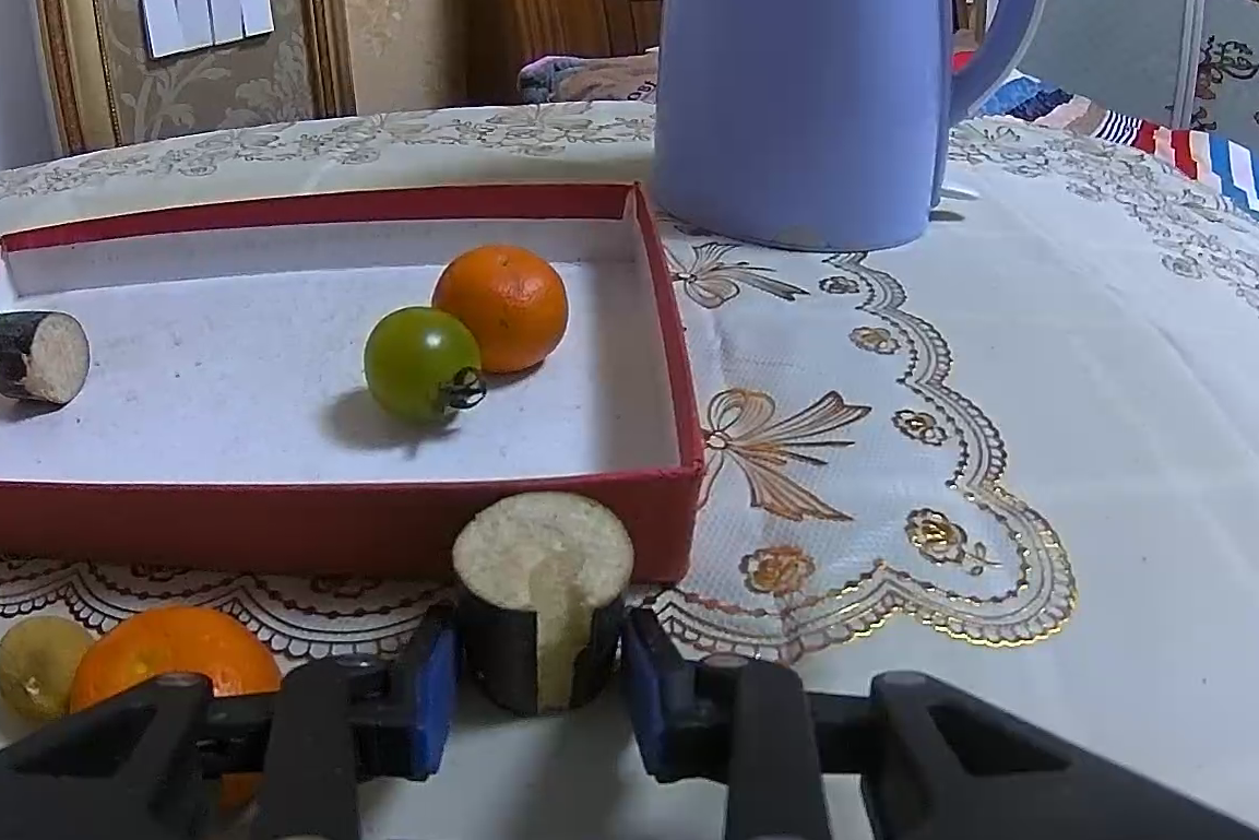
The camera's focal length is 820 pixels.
Input: If this photo were rotated 180 degrees, which would then sit nearer the top edge, the orange at (507, 293) or the blue kettle?
Output: the orange
Input: If the blue kettle were shoved sideways into the green tomato at (422, 357), which side of the blue kettle would take the hit, left or right, as the camera sees it?
Output: left
Input: Poking the orange at (507, 293) so it drifts toward the blue kettle: left or right side, as the camera sees it?
Output: left
Input: If this image loads line by line from the bottom up, which of the green tomato at (422, 357) or the blue kettle appears on screen first?
Output: the green tomato
Input: Should the camera swing right or left to carry the green tomato at (422, 357) away from the centre of the view?
Output: right
